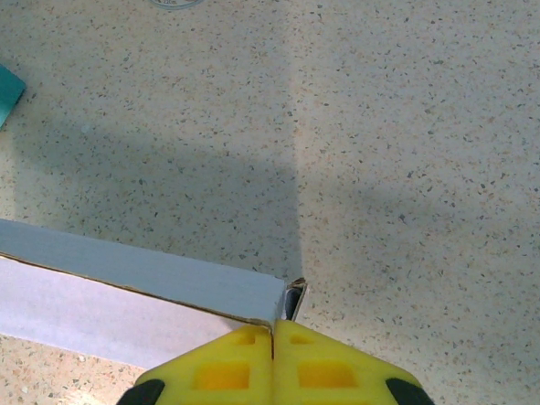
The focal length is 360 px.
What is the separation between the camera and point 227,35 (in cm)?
30.4

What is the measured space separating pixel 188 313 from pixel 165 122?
219 millimetres

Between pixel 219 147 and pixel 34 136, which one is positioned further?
pixel 34 136

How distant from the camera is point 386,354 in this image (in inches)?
8.45

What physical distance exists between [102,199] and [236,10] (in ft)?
0.643

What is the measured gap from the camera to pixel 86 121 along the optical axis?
0.958 ft

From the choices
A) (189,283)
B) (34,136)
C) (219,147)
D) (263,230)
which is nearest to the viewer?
(189,283)

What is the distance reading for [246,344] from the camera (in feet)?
0.258

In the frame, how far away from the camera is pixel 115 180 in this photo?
10.69 inches

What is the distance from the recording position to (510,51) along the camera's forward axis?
0.886 ft

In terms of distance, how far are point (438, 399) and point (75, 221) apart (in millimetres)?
270

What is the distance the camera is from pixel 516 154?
245 millimetres

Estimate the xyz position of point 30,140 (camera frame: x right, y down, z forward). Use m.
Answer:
(-0.197, -0.051, 0.292)

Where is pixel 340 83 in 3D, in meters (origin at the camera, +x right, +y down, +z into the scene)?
(0.054, -0.092, 0.277)

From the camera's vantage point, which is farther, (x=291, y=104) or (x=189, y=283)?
(x=291, y=104)

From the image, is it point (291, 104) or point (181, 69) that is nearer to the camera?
point (291, 104)

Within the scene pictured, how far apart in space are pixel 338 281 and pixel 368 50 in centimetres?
18.2

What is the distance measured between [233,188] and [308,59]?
0.400 ft

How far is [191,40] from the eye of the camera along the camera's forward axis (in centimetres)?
30.6

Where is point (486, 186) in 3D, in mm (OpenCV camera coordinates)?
(146, -11, 240)

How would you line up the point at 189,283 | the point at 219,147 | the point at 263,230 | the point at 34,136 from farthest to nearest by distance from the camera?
1. the point at 34,136
2. the point at 219,147
3. the point at 263,230
4. the point at 189,283

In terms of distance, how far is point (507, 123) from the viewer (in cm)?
25.2

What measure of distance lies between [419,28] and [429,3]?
0.027 m
